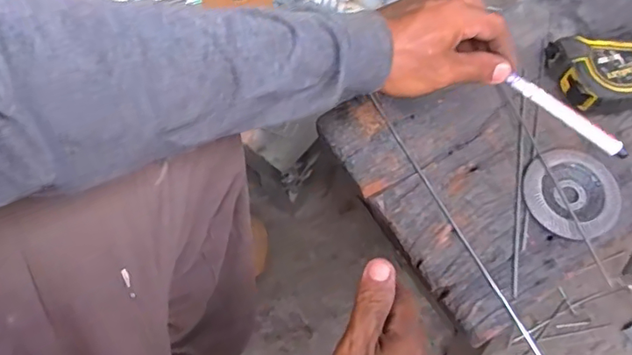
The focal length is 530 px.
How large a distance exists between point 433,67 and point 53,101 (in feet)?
0.791

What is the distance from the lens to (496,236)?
461 millimetres

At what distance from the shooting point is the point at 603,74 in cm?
47.1

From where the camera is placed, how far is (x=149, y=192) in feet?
1.370

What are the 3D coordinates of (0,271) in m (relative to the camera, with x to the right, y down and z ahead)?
(-0.226, 0.067, 0.389)

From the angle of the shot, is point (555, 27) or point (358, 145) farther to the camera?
point (555, 27)

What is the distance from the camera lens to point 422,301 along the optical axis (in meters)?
0.830

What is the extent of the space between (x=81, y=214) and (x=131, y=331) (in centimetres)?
9.7

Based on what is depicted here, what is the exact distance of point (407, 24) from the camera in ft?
1.198

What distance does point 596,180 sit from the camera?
47.1 centimetres

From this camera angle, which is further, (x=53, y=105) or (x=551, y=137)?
(x=551, y=137)

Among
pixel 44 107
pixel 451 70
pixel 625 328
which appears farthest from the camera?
pixel 625 328

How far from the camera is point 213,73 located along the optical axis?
1.042ft

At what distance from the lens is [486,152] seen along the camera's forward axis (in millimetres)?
494

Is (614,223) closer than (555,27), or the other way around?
(614,223)

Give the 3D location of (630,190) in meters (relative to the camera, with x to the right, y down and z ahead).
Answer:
(0.282, 0.012, 0.473)

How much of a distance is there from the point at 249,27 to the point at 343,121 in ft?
0.641

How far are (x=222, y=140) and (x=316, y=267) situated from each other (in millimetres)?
473

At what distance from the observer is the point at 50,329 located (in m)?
0.398

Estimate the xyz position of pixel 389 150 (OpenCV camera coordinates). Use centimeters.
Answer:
(6.9, -2.5, 49.7)

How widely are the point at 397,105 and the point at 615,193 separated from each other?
0.683 feet

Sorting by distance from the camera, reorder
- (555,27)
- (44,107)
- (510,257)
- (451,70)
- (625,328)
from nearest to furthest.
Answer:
(44,107) → (451,70) → (510,257) → (555,27) → (625,328)

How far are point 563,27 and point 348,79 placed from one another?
1.007 ft
